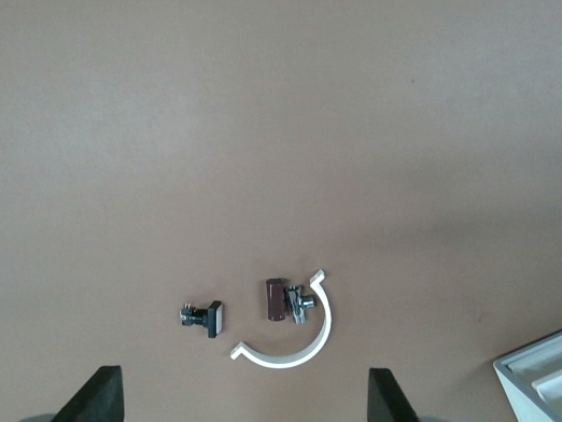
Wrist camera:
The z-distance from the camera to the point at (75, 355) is 66.7 centimetres.
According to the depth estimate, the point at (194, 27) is 58.9 centimetres from the camera.
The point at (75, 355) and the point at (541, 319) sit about 76.1 centimetres from each other.
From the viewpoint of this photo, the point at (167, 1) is 58.4 centimetres away.
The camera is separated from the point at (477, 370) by 68.0 centimetres.
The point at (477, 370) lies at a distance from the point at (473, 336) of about 6.3 centimetres.
